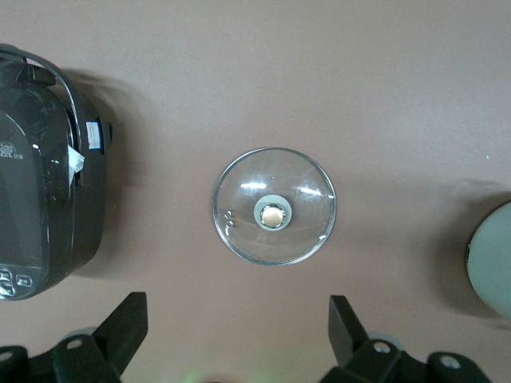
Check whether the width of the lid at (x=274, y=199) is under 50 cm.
Yes

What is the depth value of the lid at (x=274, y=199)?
Approximately 0.578 m

